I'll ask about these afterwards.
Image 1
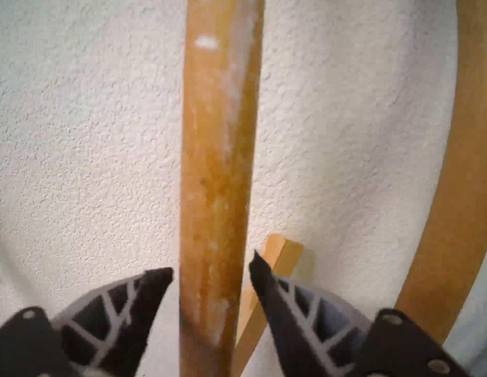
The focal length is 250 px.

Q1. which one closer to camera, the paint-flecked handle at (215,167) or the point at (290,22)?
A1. the paint-flecked handle at (215,167)

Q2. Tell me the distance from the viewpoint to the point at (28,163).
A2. 17.7 centimeters

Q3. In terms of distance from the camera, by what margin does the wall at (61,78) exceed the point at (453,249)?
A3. 5.3 centimeters

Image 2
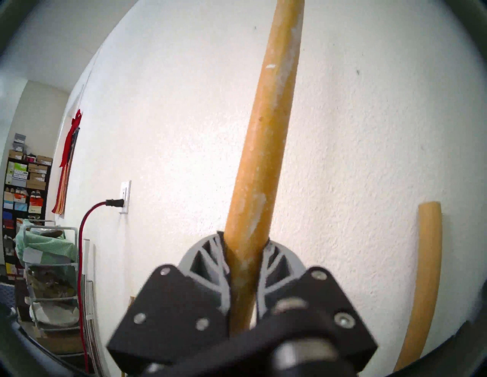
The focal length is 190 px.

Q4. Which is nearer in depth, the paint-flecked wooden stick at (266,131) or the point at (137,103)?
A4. the paint-flecked wooden stick at (266,131)

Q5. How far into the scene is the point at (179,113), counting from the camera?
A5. 51.8 centimeters

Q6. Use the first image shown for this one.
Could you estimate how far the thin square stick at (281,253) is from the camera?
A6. 17.6 centimeters

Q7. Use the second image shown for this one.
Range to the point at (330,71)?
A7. 29.8 centimeters

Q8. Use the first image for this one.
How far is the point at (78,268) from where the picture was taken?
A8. 22.2 centimeters

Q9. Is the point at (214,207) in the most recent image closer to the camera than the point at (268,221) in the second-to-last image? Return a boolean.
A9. false

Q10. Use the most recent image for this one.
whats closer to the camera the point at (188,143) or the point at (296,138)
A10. the point at (296,138)

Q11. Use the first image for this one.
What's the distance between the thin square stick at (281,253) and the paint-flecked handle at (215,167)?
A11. 11.7 centimeters

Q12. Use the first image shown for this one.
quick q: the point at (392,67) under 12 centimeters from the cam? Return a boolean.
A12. false

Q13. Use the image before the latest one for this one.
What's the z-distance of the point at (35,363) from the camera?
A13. 4.2 centimeters

